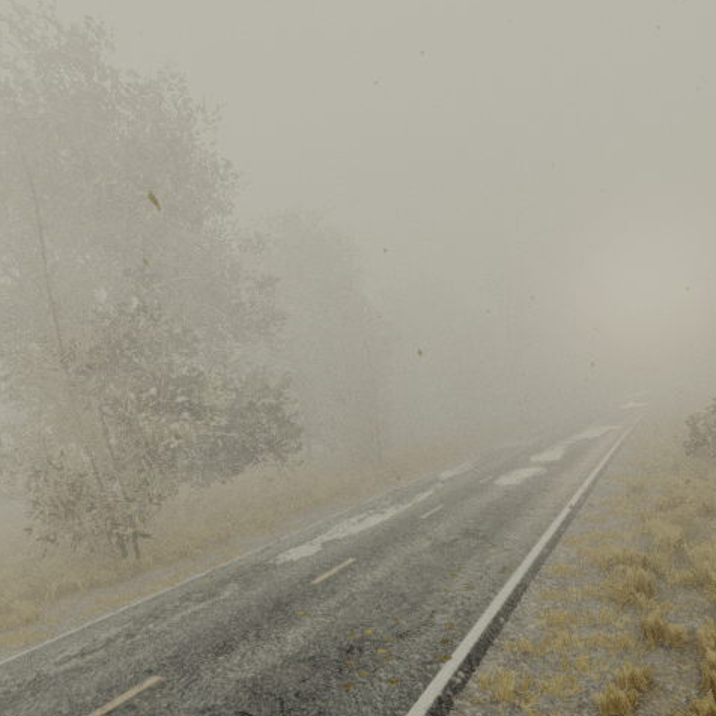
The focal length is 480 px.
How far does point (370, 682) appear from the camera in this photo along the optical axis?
5.70 metres

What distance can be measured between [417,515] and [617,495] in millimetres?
5827

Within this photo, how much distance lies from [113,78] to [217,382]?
33.2ft

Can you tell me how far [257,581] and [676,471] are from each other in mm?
14831

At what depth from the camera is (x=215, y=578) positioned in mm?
10665

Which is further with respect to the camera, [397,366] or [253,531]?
[397,366]

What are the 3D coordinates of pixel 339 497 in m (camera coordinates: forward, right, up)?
(20.24, -0.81, -6.09)

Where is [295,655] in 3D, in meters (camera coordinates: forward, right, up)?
(6.52, -0.89, -4.27)

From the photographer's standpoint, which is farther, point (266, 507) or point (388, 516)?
point (266, 507)

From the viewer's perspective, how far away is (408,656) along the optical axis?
20.4 ft

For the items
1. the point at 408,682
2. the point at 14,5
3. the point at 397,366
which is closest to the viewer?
the point at 408,682

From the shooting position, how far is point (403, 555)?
33.8ft

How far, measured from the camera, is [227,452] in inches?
687

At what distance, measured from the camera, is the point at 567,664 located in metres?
5.88

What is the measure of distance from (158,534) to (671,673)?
53.1 ft

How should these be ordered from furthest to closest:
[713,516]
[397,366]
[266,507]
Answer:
[397,366] > [266,507] > [713,516]

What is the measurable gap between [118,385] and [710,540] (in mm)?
14834

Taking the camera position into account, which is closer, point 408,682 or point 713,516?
point 408,682

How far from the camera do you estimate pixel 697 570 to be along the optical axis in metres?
7.71

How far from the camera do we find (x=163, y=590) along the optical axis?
10478 millimetres

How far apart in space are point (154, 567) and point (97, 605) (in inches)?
95.1
